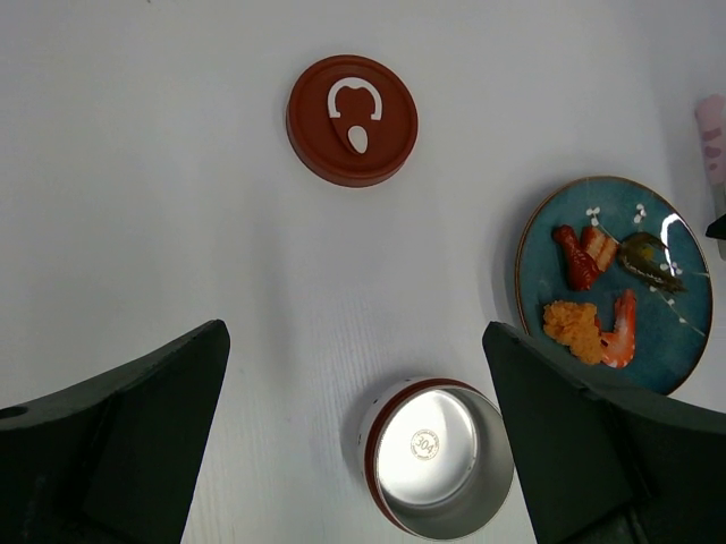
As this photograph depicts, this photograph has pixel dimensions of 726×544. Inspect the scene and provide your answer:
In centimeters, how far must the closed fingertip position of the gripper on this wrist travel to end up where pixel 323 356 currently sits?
21.8

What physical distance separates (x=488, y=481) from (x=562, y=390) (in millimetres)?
294

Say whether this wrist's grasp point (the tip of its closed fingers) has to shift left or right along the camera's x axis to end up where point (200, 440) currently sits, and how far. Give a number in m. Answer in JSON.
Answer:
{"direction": "left", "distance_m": 0.045}

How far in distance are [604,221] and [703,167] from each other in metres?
0.166

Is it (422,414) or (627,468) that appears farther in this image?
(422,414)

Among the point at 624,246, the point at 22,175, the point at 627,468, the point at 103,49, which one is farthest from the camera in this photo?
the point at 624,246

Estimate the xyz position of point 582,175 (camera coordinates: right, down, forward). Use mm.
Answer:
(220, -102, 443)

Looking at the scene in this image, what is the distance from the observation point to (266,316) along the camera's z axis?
35.3 cm

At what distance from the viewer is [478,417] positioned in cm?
36.8

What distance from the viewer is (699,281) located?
16.86 inches

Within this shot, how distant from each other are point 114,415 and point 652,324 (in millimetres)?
478

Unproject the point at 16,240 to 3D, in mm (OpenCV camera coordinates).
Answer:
(-254, -26, 319)

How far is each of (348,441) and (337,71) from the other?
0.310 m

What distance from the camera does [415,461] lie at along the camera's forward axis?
36.4cm

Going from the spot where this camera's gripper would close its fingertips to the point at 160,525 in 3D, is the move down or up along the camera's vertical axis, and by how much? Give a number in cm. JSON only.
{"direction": "down", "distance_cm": 3.8}

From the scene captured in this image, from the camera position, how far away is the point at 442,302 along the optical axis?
0.390m

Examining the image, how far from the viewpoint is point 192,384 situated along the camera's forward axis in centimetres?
11.7

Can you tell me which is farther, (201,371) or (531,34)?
(531,34)

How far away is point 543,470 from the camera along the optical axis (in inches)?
4.13

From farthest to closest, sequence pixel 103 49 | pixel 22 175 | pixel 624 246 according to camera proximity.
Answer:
pixel 624 246
pixel 103 49
pixel 22 175

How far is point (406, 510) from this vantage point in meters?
0.346

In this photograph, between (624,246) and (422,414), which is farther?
(624,246)

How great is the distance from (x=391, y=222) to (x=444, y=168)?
2.94 inches

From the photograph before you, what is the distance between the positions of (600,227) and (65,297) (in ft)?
1.531

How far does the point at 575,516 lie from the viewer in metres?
0.089

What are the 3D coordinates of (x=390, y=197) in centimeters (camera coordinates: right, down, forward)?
(2.3, -6.9, 39.2)

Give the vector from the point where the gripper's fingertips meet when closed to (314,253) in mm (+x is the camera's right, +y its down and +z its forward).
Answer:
(-40, -38, 220)
